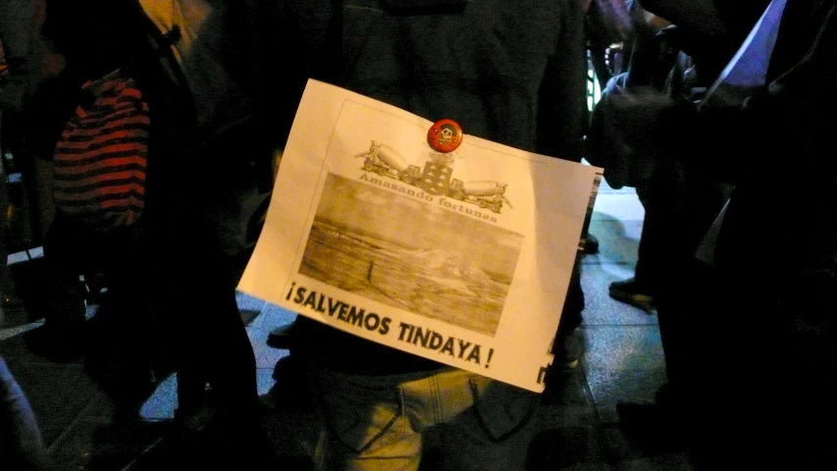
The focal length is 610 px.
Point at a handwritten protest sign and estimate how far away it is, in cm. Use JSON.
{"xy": [421, 236], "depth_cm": 84.2}
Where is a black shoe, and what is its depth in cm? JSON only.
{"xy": [634, 294], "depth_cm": 275.7}
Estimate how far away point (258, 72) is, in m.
0.90
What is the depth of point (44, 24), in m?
1.21
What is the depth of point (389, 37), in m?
0.82
